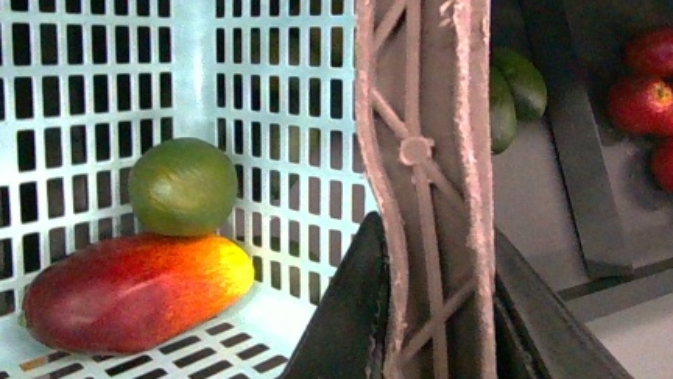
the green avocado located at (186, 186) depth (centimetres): 33
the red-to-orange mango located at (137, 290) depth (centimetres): 31
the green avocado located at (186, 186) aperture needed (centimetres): 6
